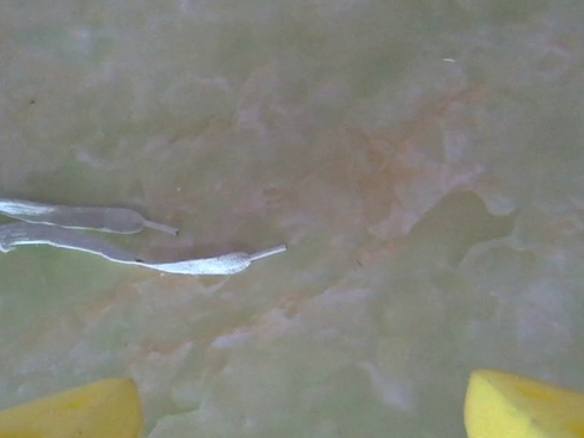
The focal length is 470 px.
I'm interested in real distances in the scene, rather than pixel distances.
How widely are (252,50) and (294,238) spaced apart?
3.63 inches

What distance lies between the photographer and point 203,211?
21.4cm

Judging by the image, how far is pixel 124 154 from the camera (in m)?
0.221

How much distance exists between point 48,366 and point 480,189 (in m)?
0.211

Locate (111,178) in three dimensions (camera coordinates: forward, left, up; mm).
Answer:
(220, 85, 19)

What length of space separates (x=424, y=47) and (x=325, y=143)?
65mm

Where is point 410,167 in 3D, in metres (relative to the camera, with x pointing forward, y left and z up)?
(0.208, -0.053, 0.023)

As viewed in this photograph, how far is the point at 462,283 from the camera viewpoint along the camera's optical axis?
0.200 meters

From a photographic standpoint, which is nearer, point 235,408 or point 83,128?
point 235,408

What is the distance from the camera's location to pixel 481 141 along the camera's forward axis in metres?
0.207

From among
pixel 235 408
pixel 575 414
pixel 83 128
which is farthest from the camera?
pixel 83 128

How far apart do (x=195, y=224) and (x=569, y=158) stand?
170mm

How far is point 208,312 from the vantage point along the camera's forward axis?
8.21 inches

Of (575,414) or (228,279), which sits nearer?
(575,414)

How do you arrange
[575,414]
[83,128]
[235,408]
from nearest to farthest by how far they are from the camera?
[575,414] < [235,408] < [83,128]

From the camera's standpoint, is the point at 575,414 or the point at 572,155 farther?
the point at 572,155

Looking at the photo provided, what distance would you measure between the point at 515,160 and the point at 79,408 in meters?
0.194

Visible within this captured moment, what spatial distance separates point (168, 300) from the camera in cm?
21.1

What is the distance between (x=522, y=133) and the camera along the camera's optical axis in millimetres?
206

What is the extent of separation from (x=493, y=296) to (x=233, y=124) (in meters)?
0.139

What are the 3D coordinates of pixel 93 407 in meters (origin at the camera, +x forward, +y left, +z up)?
(0.076, 0.033, -0.031)

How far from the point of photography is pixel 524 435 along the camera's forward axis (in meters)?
0.071

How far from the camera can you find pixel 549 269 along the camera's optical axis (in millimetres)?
198
